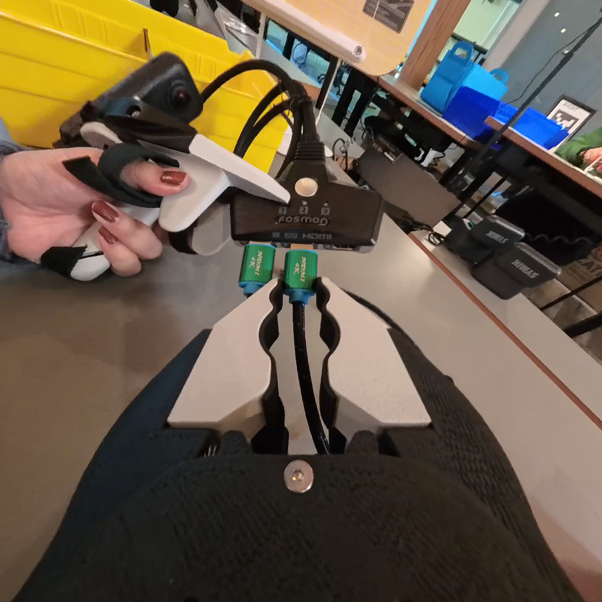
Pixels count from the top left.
Question: distance from camera to the switch at (306,211)? Answer in centimeters.
Answer: It's roughly 15.3 centimeters from the lens.

Question: Estimate the real-world distance between pixel (206,343) and the switch at (306,211). Answer in centimeters.
Answer: Around 10.1 centimeters.

Question: How much farther off is pixel (558,81) than pixel (206,343)? Answer in centimeters.
Answer: Close to 242.2 centimeters.

Question: If I'm looking through this camera, how far away is pixel (213,446)? Answer in centimeters.
Answer: Pixel (213,446) sits about 6.2 centimeters away.

Question: Is pixel (592,476) less than 50 centimeters out from the lens?
Answer: Yes.

Question: Is pixel (142,35) or is pixel (539,18) the farther one from the camera?
Answer: Pixel (539,18), it's more distant.

Question: Please estimate how far pixel (539,18) lies from pixel (142,35). Answer in centimeters.
Answer: Estimated: 417.6 centimeters.

Question: Give me the direct distance from pixel (213,446) to pixel (592,476). Answer in centimeters.
Answer: Around 41.7 centimeters, point to point.

